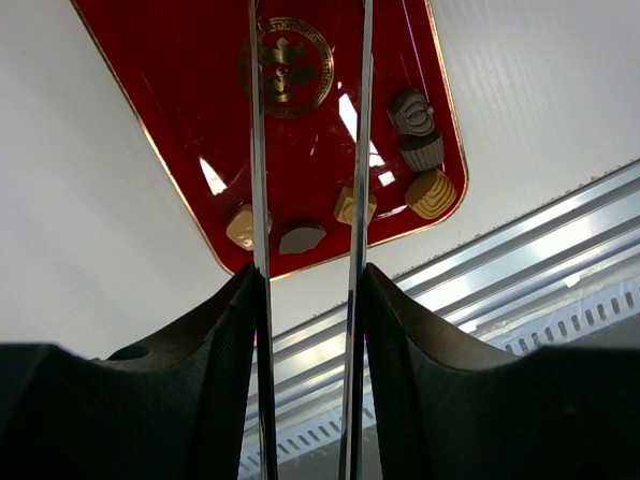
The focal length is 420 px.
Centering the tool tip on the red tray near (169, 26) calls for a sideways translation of 7.7 cm to the left.
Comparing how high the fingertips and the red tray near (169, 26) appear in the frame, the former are lower.
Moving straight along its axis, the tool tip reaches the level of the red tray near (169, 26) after 14.7 cm.
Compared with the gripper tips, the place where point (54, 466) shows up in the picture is lower.
